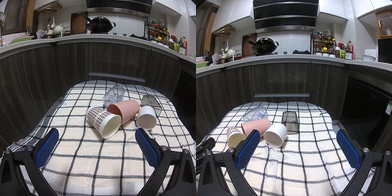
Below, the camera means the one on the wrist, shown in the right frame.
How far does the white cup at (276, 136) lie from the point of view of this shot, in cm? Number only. 26.1
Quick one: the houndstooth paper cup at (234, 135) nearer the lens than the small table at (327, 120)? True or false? True.
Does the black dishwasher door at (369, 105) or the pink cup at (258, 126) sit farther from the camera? black dishwasher door
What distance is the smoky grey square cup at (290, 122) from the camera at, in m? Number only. 0.413
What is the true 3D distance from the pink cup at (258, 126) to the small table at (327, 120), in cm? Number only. 31.4
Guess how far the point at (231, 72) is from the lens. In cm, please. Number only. 84.9
